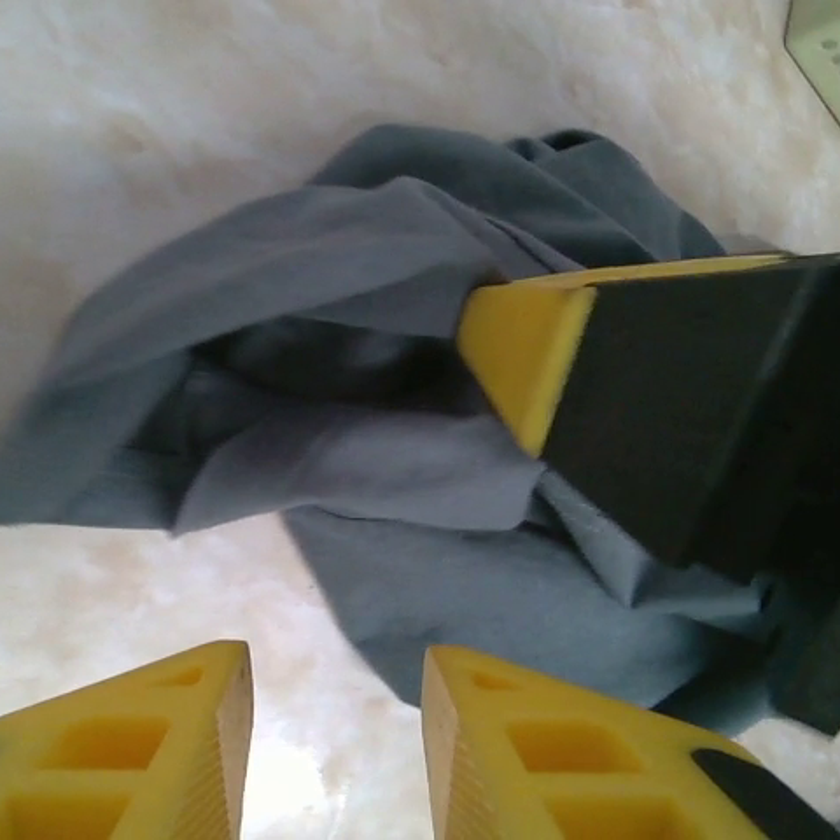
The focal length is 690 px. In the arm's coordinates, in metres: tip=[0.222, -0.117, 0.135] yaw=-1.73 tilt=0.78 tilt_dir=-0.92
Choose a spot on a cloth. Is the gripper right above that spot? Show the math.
Cloth: at (268, 366)
Going straight down, the gripper lands at: (91, 572)
Error right in the image ≈ 0.035 m
Error up in the image ≈ 0.057 m
Image right, in the arm's axes = (cos(yaw), sin(yaw)) = (cos(-1.73), sin(-1.73)) = (-0.159, -0.987)
Image up, in the arm's axes = (-sin(yaw), cos(yaw)) = (0.987, -0.159)
Move = error right × image right + error up × image up = 0.035 × (-0.159, -0.987) + 0.057 × (0.987, -0.159) = (0.051, -0.044) m
Target = tip + move = (0.222, -0.117) + (0.051, -0.044) = (0.273, -0.161) m
Distance to move = √(0.051² + (-0.044)²) = 0.067 m
Lined up (within 0.02 m)? 0.067 ≥ 0.02, so no
